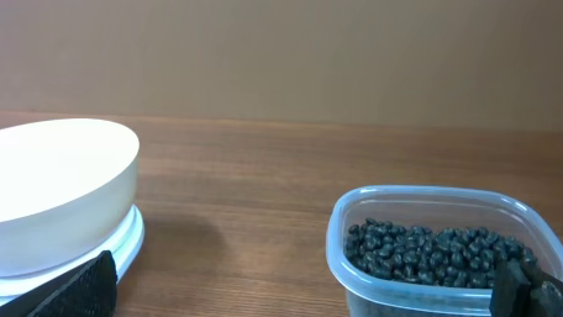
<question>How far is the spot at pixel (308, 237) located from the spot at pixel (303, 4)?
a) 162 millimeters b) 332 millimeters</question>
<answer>b) 332 millimeters</answer>
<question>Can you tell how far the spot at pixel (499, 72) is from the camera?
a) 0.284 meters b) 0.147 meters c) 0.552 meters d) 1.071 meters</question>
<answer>c) 0.552 meters</answer>
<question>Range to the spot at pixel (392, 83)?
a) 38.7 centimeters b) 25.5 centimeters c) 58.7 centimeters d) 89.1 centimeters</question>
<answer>c) 58.7 centimeters</answer>
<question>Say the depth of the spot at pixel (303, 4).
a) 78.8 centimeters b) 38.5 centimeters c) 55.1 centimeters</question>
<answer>c) 55.1 centimeters</answer>
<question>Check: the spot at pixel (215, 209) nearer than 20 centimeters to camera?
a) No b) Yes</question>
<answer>a) No</answer>
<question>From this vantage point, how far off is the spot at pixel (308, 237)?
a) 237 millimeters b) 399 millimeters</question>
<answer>b) 399 millimeters</answer>
